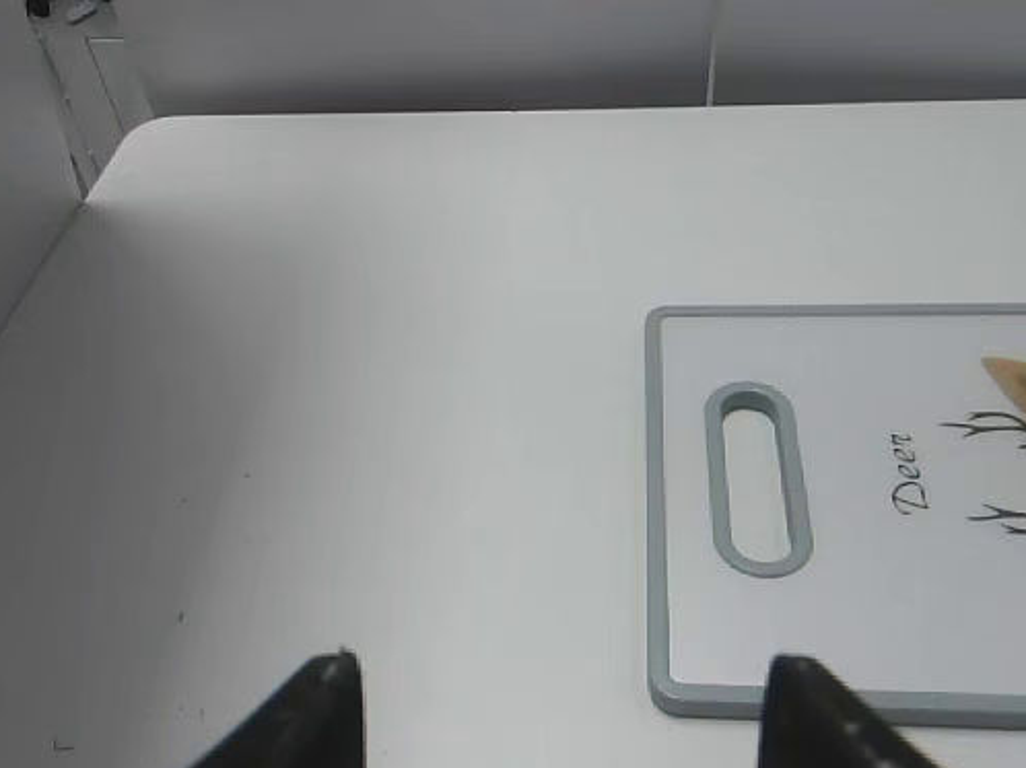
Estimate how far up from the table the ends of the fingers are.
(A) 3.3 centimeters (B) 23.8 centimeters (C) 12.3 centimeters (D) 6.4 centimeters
(B) 23.8 centimeters
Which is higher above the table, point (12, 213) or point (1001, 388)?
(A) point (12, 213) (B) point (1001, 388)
(A) point (12, 213)
